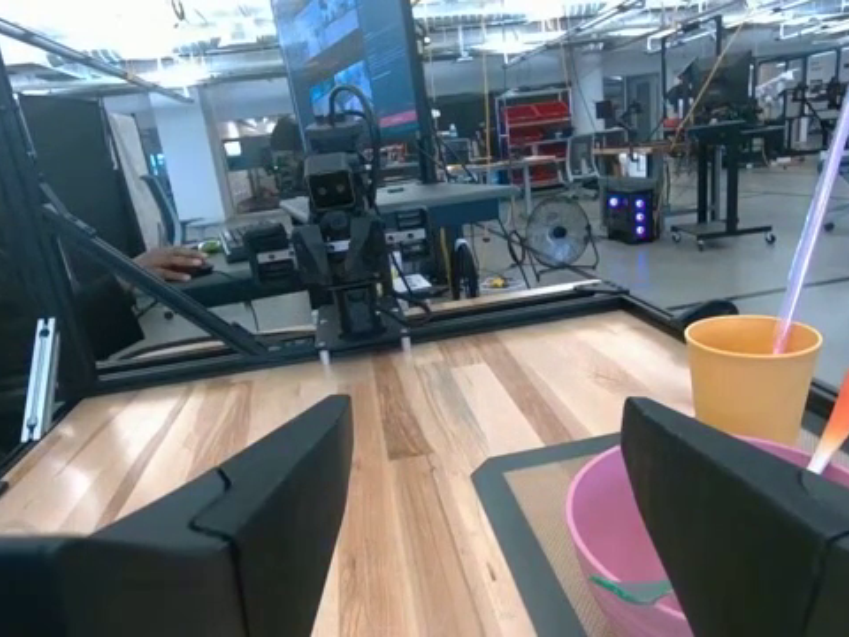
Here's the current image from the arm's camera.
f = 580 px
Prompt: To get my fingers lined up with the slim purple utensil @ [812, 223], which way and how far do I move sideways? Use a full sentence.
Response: In the left-right direction, the slim purple utensil @ [812, 223] is displaced from the claw by 9.7 in right.

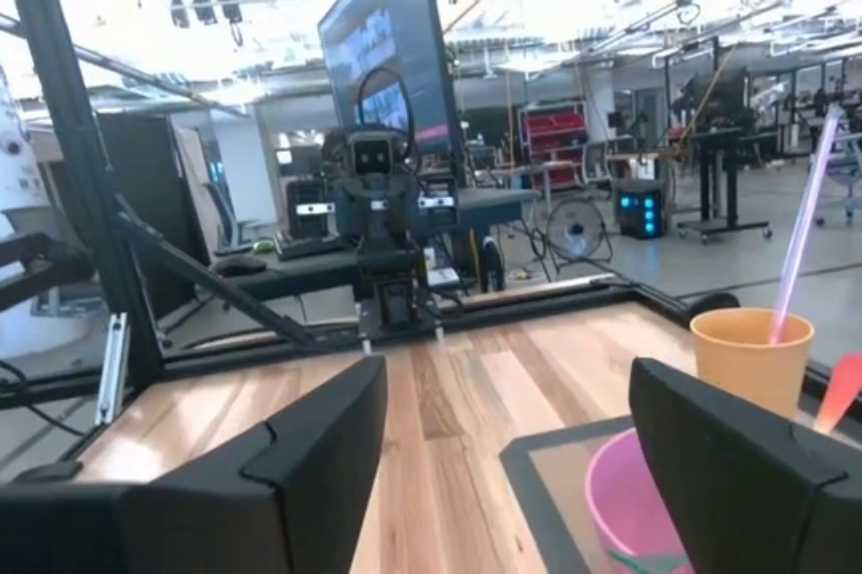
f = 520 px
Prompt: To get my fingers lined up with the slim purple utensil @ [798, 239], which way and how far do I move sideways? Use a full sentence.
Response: In the left-right direction, the slim purple utensil @ [798, 239] is displaced from the claw by 9.6 in right.

